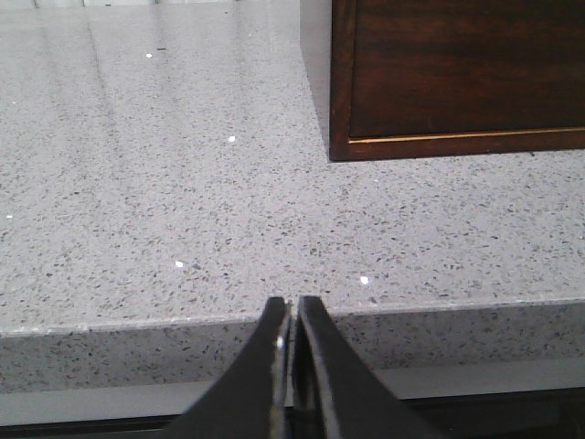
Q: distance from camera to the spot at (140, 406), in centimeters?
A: Close to 21.3 centimeters.
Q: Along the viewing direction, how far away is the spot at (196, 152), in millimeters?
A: The camera is 308 millimeters from the spot at (196, 152).
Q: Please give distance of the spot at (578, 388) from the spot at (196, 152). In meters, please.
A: The distance is about 0.252 meters.
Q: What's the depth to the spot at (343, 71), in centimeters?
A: That's 25.8 centimeters.
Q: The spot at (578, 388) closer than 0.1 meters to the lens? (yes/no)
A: No.
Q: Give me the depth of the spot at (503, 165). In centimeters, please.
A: The depth is 27.8 centimeters.
